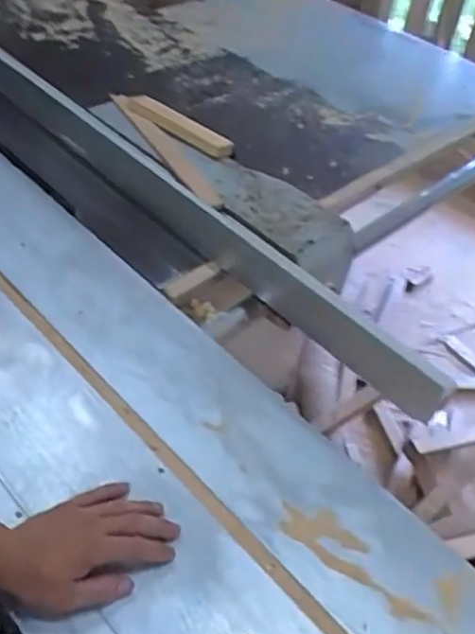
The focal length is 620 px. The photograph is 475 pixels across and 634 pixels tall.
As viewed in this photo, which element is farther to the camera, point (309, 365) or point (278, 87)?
point (309, 365)

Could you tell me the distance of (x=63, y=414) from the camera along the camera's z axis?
72.0cm

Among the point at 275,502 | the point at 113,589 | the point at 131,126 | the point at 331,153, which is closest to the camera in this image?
the point at 113,589

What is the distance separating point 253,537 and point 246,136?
32.34 inches

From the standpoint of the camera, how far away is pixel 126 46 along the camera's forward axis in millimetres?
1394

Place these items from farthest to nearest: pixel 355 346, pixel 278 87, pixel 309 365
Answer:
pixel 309 365 → pixel 278 87 → pixel 355 346

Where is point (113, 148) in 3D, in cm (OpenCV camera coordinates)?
(-19.9, -27.1, 99.0)

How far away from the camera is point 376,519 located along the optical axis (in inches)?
26.70

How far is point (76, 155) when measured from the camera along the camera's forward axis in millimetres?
1055

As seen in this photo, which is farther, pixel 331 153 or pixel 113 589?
pixel 331 153

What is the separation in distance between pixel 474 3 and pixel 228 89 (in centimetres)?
159.6

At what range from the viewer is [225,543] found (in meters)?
0.641

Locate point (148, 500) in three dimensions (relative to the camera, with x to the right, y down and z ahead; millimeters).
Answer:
(-94, 192, 653)

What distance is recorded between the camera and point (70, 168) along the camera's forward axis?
1.031 m

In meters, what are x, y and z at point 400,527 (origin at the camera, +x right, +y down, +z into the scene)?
(0.176, 0.226, 0.672)

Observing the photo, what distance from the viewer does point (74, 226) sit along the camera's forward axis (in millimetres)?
945

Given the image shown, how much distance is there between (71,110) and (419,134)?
66.5 cm

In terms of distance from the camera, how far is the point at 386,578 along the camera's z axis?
0.634 m

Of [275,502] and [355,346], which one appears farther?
[355,346]

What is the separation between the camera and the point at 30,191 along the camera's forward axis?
0.998m

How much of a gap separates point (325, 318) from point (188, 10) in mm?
1112

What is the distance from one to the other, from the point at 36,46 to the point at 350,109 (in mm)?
689

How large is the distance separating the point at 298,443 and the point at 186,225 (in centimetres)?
37.9
